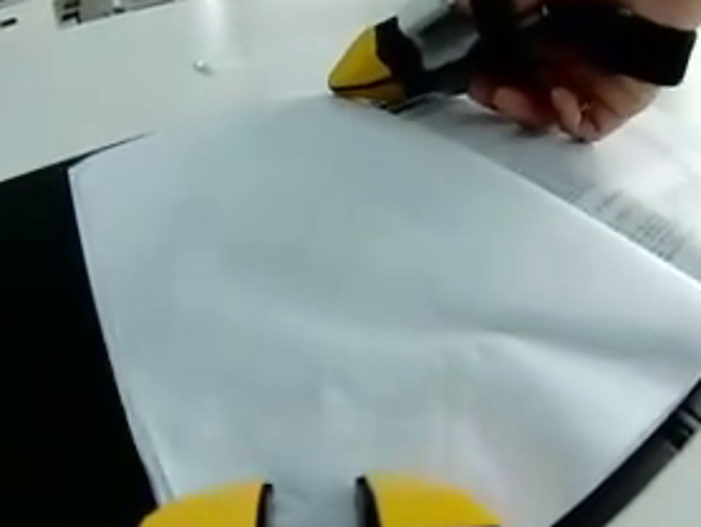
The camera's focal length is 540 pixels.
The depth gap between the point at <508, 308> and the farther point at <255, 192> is 7.4 cm.
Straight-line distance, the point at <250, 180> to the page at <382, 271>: 9.6 cm.
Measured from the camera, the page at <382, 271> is 19.0 cm away.
